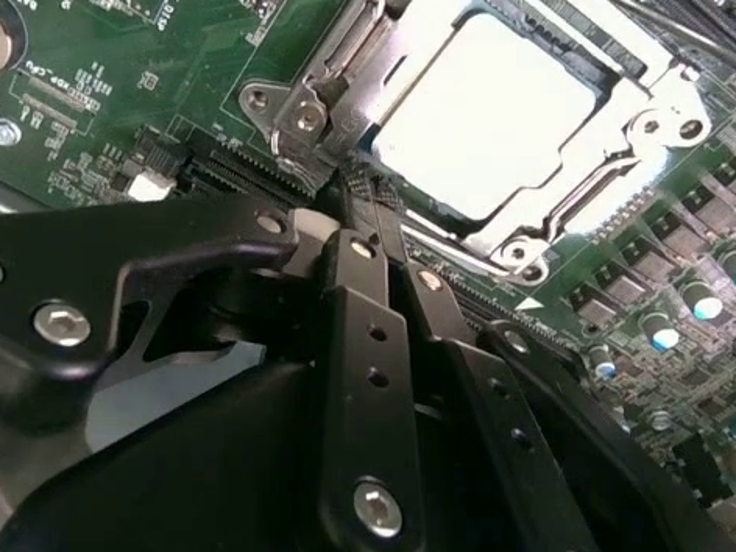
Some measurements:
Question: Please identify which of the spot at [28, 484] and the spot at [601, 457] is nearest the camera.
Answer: The spot at [28, 484] is closest.

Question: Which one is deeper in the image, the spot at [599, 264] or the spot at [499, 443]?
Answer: Looks like the spot at [599, 264].

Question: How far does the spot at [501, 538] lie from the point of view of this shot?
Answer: Around 7.3cm.

